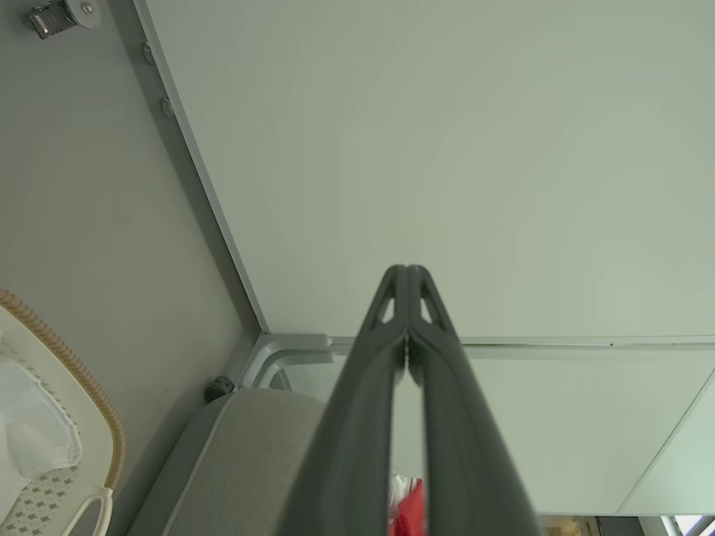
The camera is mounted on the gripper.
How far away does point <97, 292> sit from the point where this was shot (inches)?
about 23.5 in
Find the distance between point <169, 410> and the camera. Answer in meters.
about 0.743 m
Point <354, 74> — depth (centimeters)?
about 57.5 cm
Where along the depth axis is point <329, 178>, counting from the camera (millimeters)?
about 692 mm
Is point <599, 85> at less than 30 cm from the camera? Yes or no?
no
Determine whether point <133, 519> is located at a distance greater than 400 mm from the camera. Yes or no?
yes
